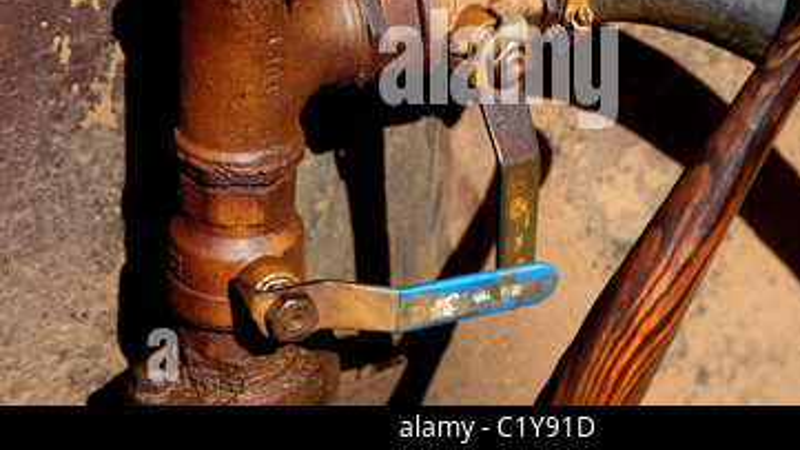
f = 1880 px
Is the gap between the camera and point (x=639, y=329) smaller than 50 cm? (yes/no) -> no
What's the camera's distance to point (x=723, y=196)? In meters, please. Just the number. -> 0.803
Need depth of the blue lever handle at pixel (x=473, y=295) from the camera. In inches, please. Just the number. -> 32.1
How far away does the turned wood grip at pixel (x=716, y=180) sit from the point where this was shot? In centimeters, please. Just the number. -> 80.3
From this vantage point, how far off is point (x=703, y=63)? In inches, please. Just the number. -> 39.5
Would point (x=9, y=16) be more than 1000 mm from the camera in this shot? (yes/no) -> no
